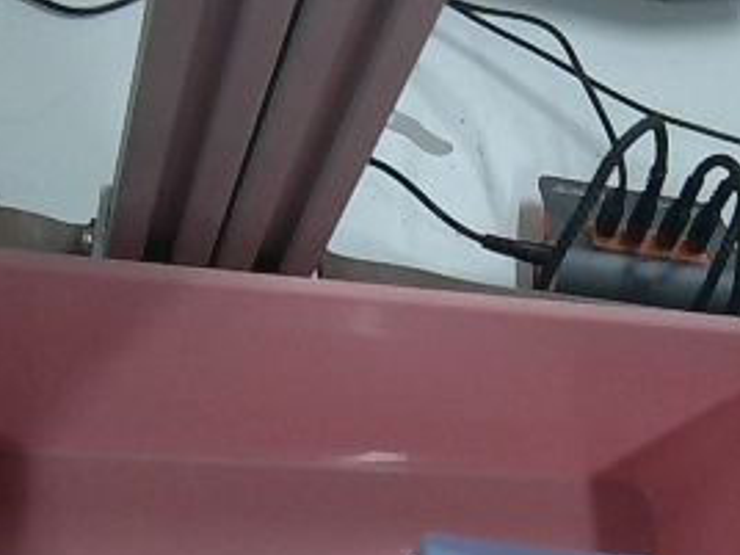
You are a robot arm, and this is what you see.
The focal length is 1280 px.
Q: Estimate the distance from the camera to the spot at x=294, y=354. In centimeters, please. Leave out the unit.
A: 33.7
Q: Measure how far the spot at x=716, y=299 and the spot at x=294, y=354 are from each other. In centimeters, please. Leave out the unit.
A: 25.9
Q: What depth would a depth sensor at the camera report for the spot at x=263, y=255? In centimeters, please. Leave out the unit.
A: 38.1
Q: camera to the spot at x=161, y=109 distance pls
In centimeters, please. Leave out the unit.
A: 31.4
